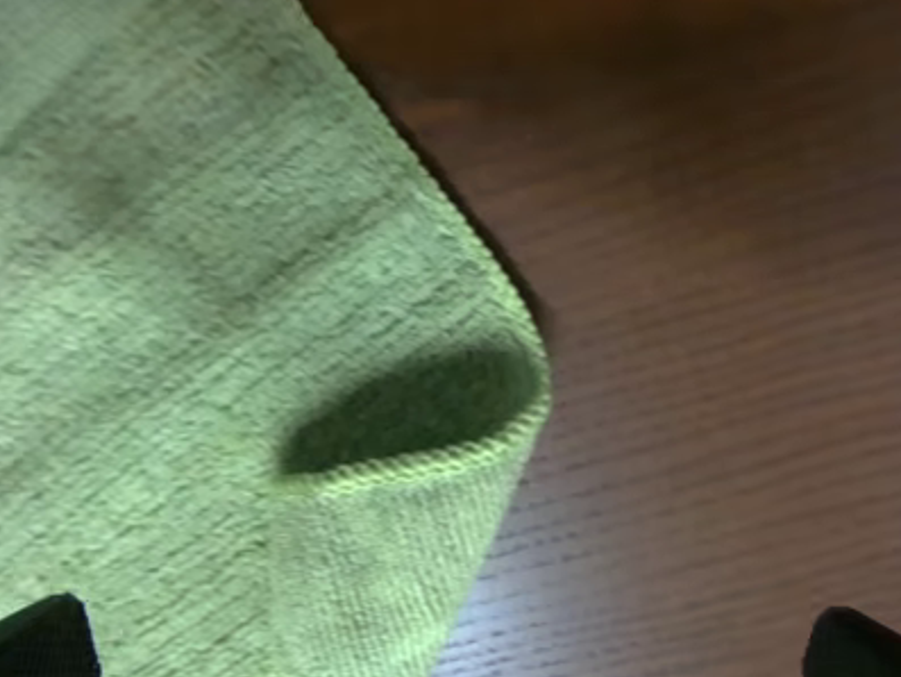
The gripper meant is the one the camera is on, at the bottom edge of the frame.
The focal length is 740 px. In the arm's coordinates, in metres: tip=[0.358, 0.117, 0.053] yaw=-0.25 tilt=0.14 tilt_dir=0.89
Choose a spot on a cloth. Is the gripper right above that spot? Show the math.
Cloth: pixel (21, 326)
Where the gripper would land: (425, 466)
Gap right in the picture ≈ -0.080 m
Gap up in the picture ≈ 0.031 m
Picture right, in the arm's axes = (cos(yaw), sin(yaw)) = (cos(-0.25), sin(-0.25)) = (0.969, -0.247)
Picture up, in the arm's axes = (-sin(yaw), cos(yaw)) = (0.247, 0.969)
Move = gap right × picture right + gap up × picture up = -0.080 × (0.969, -0.247) + 0.031 × (0.247, 0.969) = (-0.070, 0.050) m
New position = tip + move = (0.358, 0.117) + (-0.070, 0.050) = (0.288, 0.167) m
Distance to move = √((-0.070)² + 0.050²) = 0.086 m
Lined up (within 0.02 m)? 0.086 ≥ 0.02, so no
